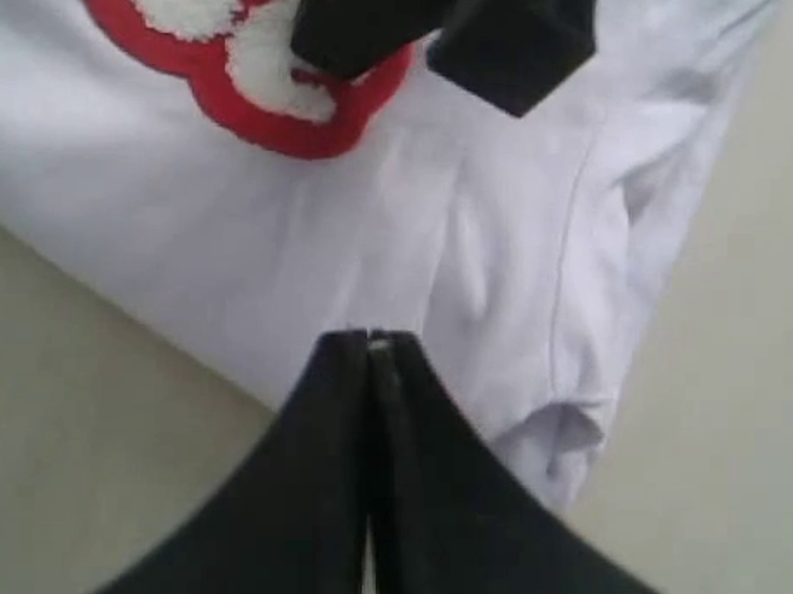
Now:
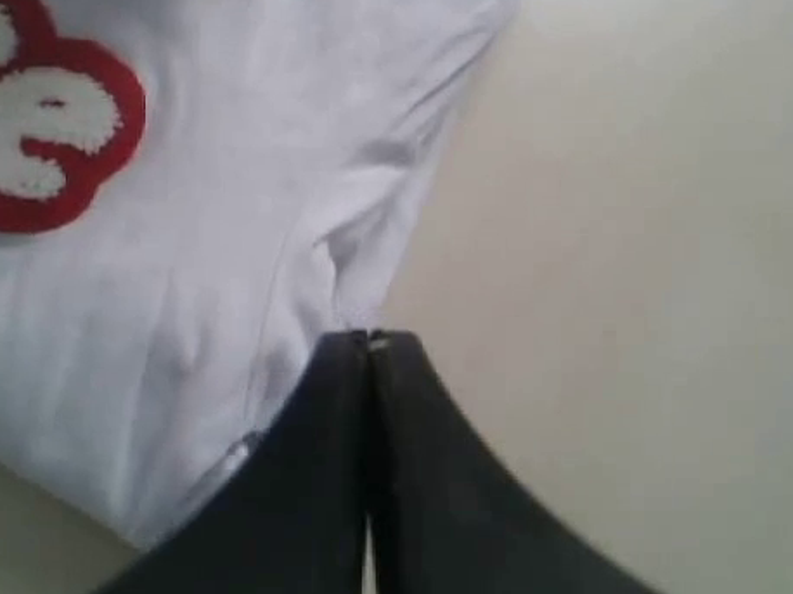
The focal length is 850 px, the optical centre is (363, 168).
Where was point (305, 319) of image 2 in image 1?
[602, 270]
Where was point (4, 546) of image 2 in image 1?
hidden
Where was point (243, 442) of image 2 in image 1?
[535, 404]
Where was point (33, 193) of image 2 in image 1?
[306, 115]
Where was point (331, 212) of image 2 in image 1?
[628, 149]
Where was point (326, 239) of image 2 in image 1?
[621, 182]
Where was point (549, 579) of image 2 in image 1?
on the gripper
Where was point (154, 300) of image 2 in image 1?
[436, 237]
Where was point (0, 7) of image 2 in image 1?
out of view
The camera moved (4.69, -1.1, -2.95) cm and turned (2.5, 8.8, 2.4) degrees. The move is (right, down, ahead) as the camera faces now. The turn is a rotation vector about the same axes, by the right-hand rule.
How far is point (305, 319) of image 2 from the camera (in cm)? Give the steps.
Same point in image 1: (602, 270)
Lens distortion: small
Corrected for the turn = (602, 270) rotated by (-2.5, -8.8, -2.4) degrees = (472, 297)
Shift in x = 472 − 305 = 167 px
Pixels from centre = 472 − 363 = 109 px
Depth = (focal length × move right − pixels from centre × move ahead) / shift = (850 × 4.69 − 109 × (-2.95)) / 167 = (3986.5 − (-321.55)) / 167 = 4308.05 / 167 = 25.8 cm
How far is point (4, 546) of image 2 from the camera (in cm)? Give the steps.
Same point in image 1: hidden, so can't triangulate
Depth ≈ 24.3 cm
